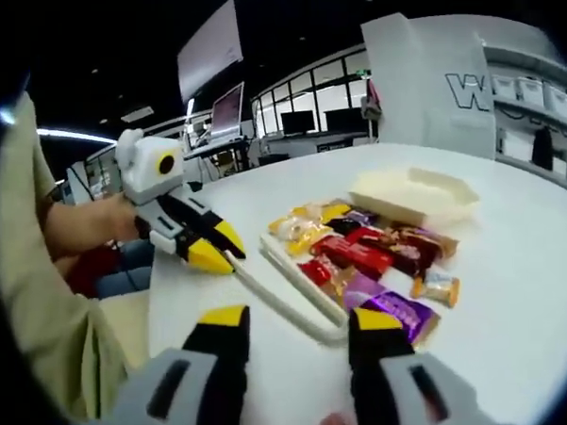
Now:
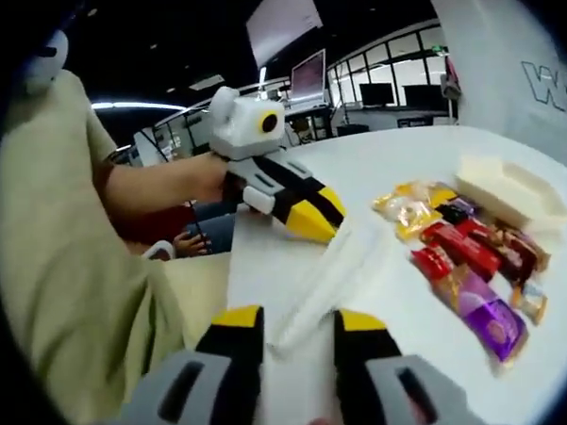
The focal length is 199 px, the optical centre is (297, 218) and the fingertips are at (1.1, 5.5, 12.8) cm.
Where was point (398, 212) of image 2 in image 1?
[289, 232]
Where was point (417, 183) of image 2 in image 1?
[310, 204]
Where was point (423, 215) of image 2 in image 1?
[311, 231]
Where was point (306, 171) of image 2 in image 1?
[205, 205]
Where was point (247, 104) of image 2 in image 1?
[146, 148]
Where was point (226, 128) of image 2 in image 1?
[130, 173]
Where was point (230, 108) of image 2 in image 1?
[132, 153]
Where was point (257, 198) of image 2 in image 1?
[161, 242]
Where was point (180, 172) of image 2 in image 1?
[101, 214]
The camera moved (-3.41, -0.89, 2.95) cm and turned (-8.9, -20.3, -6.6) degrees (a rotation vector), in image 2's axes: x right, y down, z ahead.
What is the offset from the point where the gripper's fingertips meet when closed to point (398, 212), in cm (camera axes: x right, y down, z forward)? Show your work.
Match in image 1: (289, 232)
Lens distortion: too large to triangulate
Estimated depth: about 18.5 cm
Right of the camera: about 10.4 cm
Down from the camera: about -0.6 cm
From the fingertips = (right, down, depth) - fingertips = (10.4, -0.6, 18.5) - (1.1, 5.5, 12.8) = (9.3, -6.1, 5.7) cm
Between the fingers? no
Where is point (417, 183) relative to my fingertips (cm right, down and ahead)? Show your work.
Match in image 1: (310, 204)
Lens distortion: too large to triangulate
Estimated depth: about 21.8 cm
Right of the camera: about 15.4 cm
Down from the camera: about -4.5 cm
From the fingertips = (right, down, depth) - fingertips = (15.4, -4.5, 21.8) - (1.1, 5.5, 12.8) = (14.3, -10.0, 9.0) cm
Between the fingers? no
